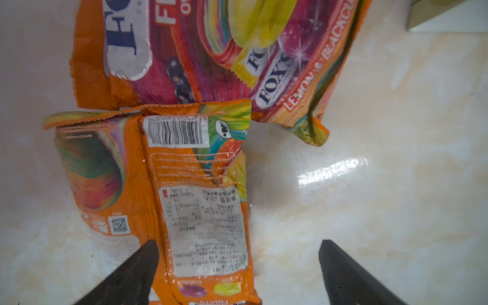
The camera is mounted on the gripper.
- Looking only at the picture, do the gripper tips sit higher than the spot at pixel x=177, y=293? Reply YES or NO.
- YES
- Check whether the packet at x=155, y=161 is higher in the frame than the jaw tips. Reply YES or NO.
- YES
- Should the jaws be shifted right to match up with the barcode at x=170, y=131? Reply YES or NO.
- NO
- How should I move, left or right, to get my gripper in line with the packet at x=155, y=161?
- left
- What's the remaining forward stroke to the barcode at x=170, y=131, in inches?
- 1.0 in
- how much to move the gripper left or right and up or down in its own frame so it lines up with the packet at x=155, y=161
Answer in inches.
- left by 1.8 in / up by 1.5 in
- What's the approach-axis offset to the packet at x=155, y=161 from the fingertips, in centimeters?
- 2.5 cm
